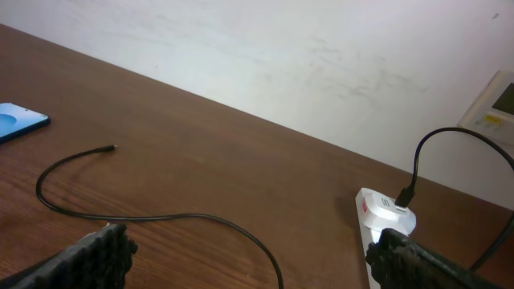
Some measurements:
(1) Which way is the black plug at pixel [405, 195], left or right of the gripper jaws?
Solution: Right
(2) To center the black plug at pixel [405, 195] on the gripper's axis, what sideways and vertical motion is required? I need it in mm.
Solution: Right by 206 mm, down by 141 mm
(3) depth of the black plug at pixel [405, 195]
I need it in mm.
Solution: 355 mm
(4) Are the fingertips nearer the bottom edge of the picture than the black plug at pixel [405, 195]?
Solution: Yes
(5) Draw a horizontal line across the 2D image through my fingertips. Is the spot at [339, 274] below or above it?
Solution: Below
